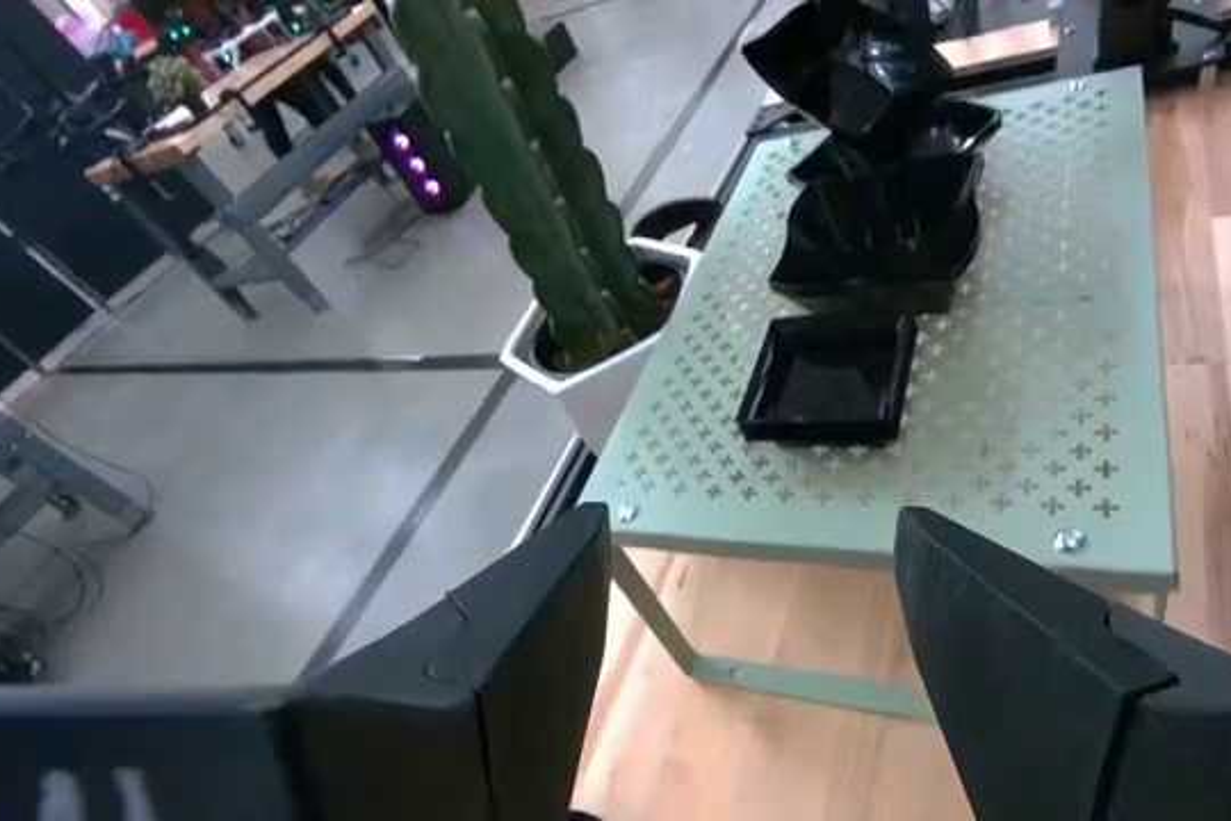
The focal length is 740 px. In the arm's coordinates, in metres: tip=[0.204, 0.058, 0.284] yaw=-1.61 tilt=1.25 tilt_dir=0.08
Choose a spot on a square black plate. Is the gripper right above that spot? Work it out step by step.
Square black plate: at (830, 377)
Where the gripper would land: below the picture
Gap right in the picture: about 0.009 m
Gap up in the picture: about 0.174 m
Picture right, in the arm's axes = (cos(yaw), sin(yaw)) = (cos(-1.61), sin(-1.61)) = (-0.039, -0.999)
Picture up, in the arm's axes = (-sin(yaw), cos(yaw)) = (0.999, -0.039)
Move = gap right * picture right + gap up * picture up = 0.009 * (-0.039, -0.999) + 0.174 * (0.999, -0.039) = (0.173, -0.016) m
Target = tip + move = (0.204, 0.058) + (0.173, -0.016) = (0.377, 0.042) m
Length of the move = sqrt(0.173^2 + (-0.016)^2) = 0.174 m
Lined up (within 0.02 m)? 0.174 >= 0.02, so no
